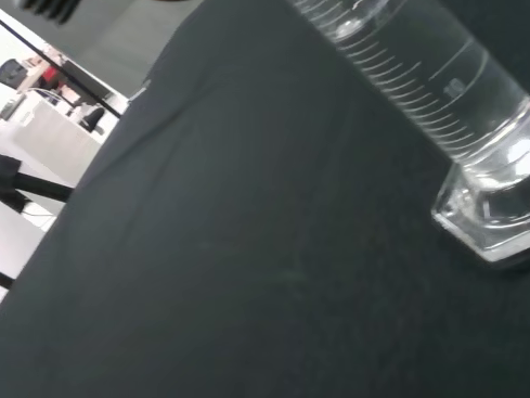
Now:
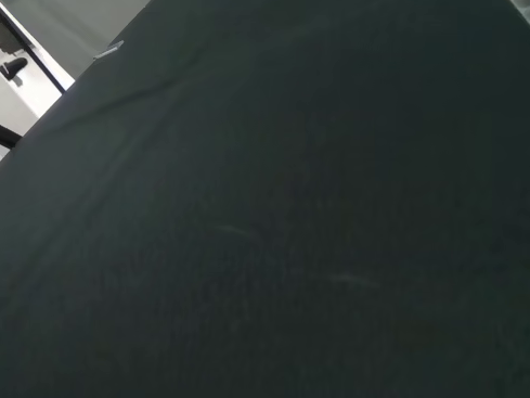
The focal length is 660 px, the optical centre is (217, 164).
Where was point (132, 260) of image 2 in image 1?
[139, 292]
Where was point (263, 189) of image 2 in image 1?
[237, 204]
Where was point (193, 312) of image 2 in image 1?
[177, 333]
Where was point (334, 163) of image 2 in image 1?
[289, 168]
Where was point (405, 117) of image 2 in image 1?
[345, 112]
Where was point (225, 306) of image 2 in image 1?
[200, 322]
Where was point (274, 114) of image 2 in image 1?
[251, 129]
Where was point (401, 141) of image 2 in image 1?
[339, 136]
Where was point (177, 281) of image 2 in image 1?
[168, 305]
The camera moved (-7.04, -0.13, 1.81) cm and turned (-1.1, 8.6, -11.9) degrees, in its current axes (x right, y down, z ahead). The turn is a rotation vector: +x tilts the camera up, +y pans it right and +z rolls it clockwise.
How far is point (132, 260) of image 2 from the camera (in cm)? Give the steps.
Same point in image 1: (139, 292)
Lens distortion: small
Without the rotation = (139, 292) rotated by (1.1, -8.6, 11.9) degrees = (13, 253)
Parallax in x = 13 − 132 = -119 px
Pixels from centre = 13 − 217 = -204 px
Depth = (focal length × move right − pixels from centre × move ahead) / parallax = (660 × (-7.04) − (-204) × 1.81) / (-119) = (-4646.4 − (-369.24)) / (-119) = -4277.16 / (-119) = 35.9 cm
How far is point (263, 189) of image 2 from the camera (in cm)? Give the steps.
Same point in image 1: (237, 204)
Lens distortion: small
Without the rotation = (237, 204) rotated by (1.1, -8.6, 11.9) degrees = (131, 185)
Parallax in x = 131 − 263 = -132 px
Pixels from centre = 131 − 217 = -86 px
Depth = (focal length × move right − pixels from centre × move ahead) / parallax = (660 × (-7.04) − (-86) × 1.81) / (-132) = (-4646.4 − (-155.66)) / (-132) = -4490.74 / (-132) = 34.0 cm
